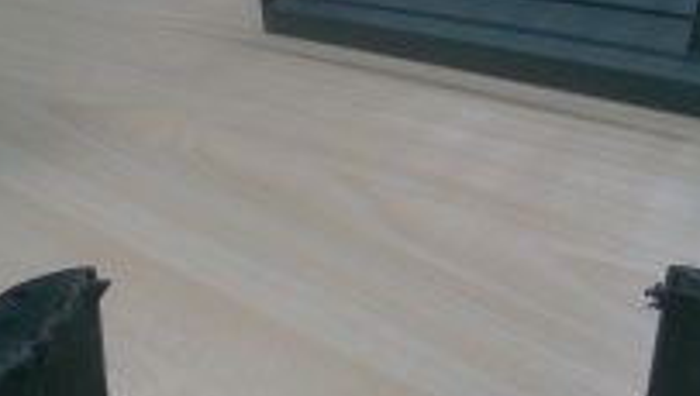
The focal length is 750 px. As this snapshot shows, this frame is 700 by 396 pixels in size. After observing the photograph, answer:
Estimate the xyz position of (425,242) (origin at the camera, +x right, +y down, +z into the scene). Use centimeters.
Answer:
(2.3, 1.4, 22.8)

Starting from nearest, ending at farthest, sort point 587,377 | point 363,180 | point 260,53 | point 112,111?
point 587,377 < point 363,180 < point 112,111 < point 260,53

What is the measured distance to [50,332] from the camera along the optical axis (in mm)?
77

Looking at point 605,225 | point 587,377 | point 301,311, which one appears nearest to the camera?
point 587,377

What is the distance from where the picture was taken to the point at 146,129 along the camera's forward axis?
308mm

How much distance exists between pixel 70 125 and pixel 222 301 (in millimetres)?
148

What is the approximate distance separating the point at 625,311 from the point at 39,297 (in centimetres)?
15.6

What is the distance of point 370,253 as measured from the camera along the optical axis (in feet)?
0.739

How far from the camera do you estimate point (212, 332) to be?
0.200 metres

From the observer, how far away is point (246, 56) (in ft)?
1.204

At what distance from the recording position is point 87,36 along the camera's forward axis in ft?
1.352

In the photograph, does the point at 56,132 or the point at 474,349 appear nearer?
the point at 474,349

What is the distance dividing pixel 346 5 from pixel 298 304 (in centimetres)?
20.4

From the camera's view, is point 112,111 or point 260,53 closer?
point 112,111

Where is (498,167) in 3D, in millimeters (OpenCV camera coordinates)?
(50, -10, 262)

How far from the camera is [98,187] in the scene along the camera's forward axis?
10.67 inches

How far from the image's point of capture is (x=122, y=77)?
0.358 meters

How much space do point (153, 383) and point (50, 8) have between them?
0.350 m

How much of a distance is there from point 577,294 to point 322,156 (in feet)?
0.365

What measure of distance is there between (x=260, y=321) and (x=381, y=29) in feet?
0.619

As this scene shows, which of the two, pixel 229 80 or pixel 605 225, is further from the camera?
pixel 229 80

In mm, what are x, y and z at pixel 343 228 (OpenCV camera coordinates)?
(-2, 10, 237)

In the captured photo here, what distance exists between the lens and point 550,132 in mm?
280
